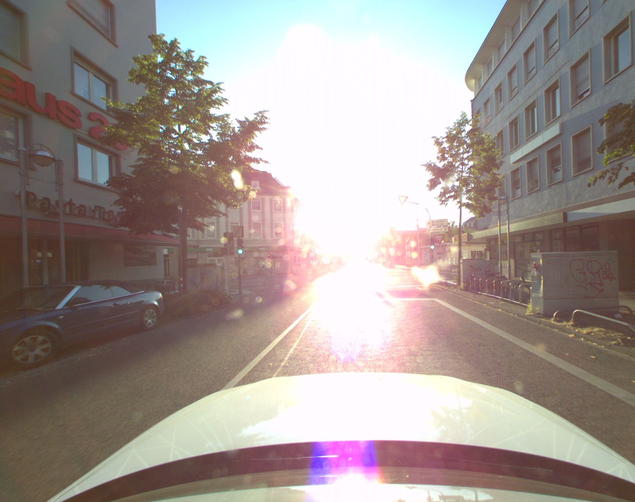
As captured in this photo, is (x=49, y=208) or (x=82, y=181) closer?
(x=49, y=208)

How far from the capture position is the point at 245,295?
50.8ft

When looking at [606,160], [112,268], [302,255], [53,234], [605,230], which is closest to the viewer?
[606,160]

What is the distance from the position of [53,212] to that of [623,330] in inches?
621

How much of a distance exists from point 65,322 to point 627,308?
12.1 meters

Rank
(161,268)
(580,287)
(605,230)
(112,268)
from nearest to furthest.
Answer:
(580,287) → (605,230) → (112,268) → (161,268)

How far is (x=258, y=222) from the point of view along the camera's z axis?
42.8 m

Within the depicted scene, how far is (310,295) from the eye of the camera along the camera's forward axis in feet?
45.9

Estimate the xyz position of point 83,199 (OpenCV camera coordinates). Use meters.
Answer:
(-8.42, -1.83, 12.18)

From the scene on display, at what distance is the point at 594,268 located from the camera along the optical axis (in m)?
6.98

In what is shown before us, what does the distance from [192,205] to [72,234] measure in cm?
384

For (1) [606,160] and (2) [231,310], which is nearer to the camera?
(1) [606,160]

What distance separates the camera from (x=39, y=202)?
10583 millimetres

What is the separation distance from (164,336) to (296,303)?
4.95 meters

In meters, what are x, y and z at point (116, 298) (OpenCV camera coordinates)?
(-4.48, 1.07, 7.40)

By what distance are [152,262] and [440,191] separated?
593 inches

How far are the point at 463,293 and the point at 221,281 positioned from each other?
1056 centimetres

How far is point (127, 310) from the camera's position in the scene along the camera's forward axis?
7569mm

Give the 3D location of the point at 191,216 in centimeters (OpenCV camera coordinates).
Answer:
(-495, -134, 1282)

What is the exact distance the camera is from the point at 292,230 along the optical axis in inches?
1716

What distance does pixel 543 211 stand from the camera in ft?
46.9

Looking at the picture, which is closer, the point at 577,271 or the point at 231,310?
the point at 577,271

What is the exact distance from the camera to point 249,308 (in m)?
11.0
